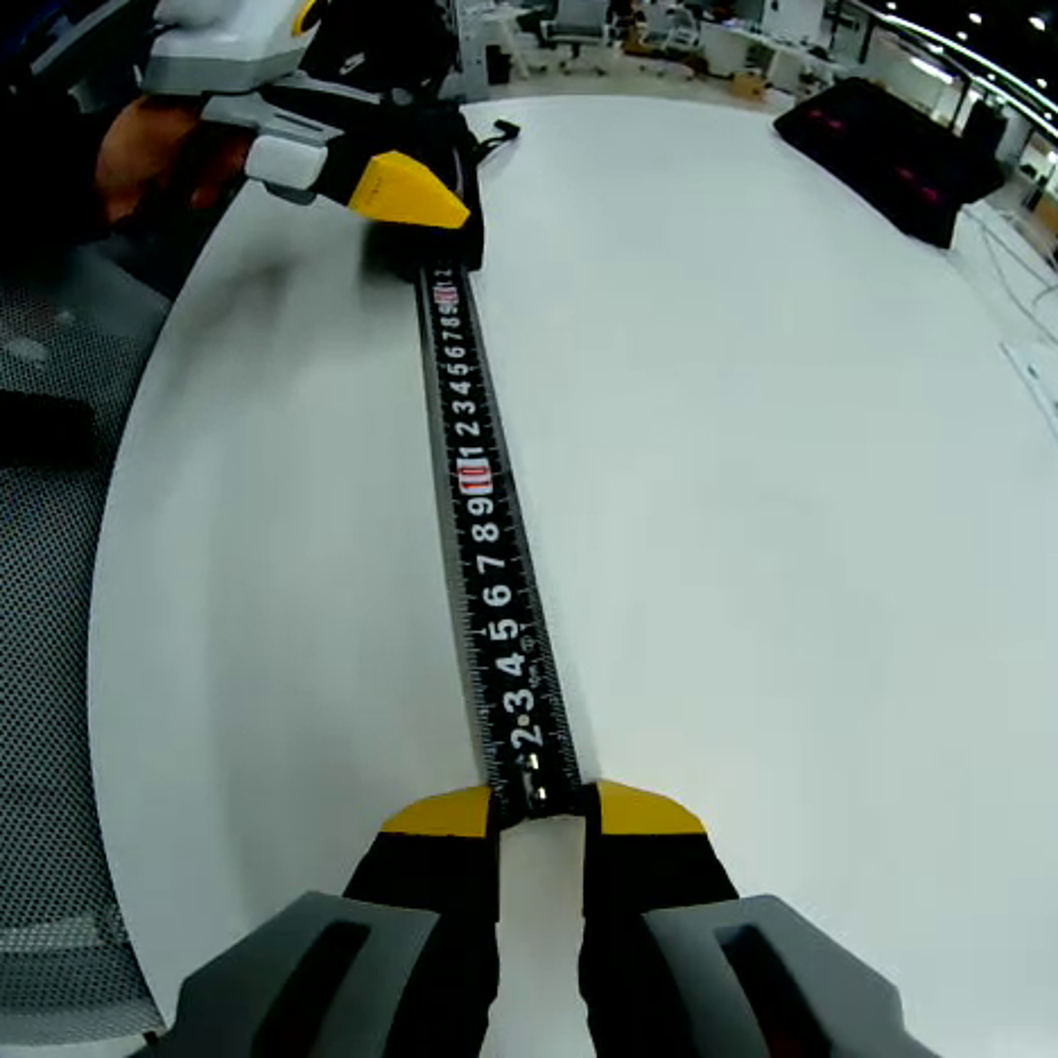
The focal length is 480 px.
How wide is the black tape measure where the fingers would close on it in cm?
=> Approximately 2.1 cm.
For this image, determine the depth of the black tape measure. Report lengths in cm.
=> Approximately 10.7 cm.
